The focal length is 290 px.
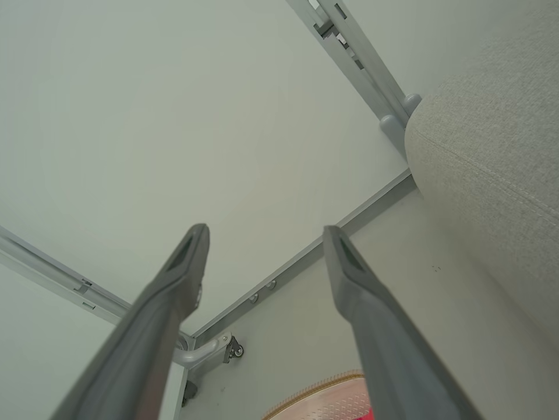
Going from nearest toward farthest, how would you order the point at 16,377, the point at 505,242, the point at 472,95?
the point at 505,242 → the point at 472,95 → the point at 16,377

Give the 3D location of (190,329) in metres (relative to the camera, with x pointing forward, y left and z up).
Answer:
(0.972, 0.307, -0.415)

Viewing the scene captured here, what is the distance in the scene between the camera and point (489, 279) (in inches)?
20.54

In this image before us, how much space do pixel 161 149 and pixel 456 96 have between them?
0.588m

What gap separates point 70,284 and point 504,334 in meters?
1.006

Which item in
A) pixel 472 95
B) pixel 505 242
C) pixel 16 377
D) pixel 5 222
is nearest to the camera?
pixel 505 242

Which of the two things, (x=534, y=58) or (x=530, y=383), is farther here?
(x=530, y=383)

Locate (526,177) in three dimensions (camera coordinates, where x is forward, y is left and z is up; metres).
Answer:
(0.238, -0.197, 0.026)

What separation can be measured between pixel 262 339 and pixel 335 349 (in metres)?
0.268

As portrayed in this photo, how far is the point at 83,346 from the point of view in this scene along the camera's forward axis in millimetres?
685

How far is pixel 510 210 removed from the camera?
0.249 m

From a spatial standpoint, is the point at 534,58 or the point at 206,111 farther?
the point at 206,111

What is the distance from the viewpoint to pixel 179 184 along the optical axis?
2.348 feet

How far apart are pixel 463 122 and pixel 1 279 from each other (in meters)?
0.965

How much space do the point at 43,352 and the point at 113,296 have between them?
0.262 m

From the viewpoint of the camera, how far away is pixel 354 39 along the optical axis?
0.599 metres

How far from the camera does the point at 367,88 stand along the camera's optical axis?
649 mm

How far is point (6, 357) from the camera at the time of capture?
21.53 inches

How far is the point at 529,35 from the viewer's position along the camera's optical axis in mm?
303

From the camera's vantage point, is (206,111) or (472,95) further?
(206,111)

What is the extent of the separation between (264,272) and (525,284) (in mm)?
682

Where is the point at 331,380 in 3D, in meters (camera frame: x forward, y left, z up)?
(0.437, -0.079, -0.257)

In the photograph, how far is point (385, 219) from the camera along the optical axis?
800mm
